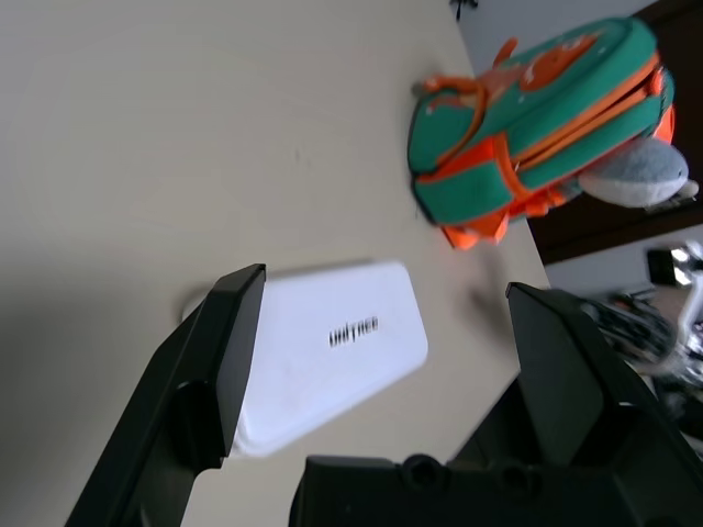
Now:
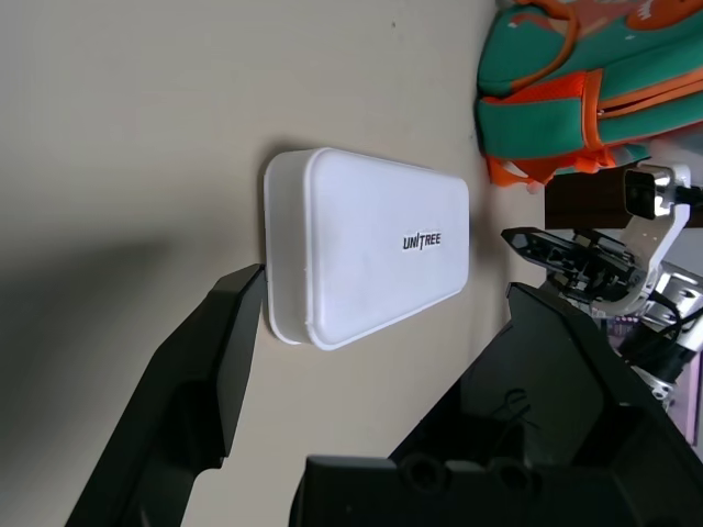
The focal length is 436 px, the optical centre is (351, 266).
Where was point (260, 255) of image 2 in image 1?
hidden
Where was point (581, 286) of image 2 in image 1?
hidden
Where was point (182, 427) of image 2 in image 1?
on the gripper
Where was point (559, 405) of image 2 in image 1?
on the gripper
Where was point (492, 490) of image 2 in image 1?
on the gripper
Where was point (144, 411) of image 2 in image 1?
on the gripper
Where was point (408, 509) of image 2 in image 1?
on the gripper
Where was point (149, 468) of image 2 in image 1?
on the gripper
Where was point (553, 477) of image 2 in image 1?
on the gripper
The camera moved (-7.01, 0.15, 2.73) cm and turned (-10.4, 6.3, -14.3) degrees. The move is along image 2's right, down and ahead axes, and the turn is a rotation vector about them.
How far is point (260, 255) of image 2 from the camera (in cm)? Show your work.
In image 1: hidden, so can't triangulate
Depth ≈ 17.9 cm
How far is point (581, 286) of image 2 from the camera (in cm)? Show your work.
In image 1: hidden, so can't triangulate
Depth ≈ 39.5 cm
